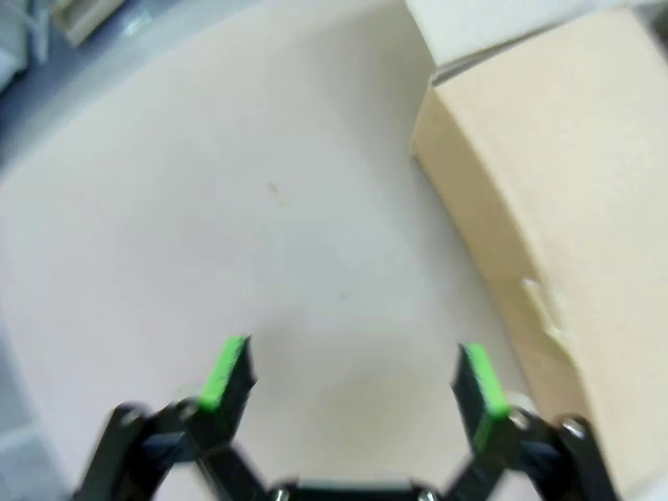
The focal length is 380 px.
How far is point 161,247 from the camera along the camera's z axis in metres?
0.266

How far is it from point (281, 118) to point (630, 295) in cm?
25.0

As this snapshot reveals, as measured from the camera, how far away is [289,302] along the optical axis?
10.10 inches

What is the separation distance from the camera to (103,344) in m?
0.266

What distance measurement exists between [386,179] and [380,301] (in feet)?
0.274

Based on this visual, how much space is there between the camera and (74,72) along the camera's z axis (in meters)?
1.259

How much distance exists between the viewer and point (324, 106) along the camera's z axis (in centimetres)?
26.3

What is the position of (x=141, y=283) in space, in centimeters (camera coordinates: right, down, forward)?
(-14.8, 2.1, 26.6)

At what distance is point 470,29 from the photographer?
143 millimetres

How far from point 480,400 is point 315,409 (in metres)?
0.164

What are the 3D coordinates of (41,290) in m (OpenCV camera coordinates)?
(-0.269, 0.032, 0.274)

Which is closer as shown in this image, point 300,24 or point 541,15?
point 541,15

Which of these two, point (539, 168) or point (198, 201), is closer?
point (539, 168)

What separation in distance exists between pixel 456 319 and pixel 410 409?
0.231 ft

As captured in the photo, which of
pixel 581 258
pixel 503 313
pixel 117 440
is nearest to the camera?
pixel 117 440

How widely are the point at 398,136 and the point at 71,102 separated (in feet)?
5.339

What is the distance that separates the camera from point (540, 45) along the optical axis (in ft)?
0.486

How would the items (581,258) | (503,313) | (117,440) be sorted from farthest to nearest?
(503,313), (581,258), (117,440)

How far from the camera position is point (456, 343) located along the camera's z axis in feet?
0.809

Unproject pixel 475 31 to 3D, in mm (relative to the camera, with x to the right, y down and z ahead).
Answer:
(64, -102, 143)

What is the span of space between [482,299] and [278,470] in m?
0.194

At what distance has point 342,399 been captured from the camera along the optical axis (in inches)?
9.85

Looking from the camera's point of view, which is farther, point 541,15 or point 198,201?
point 198,201
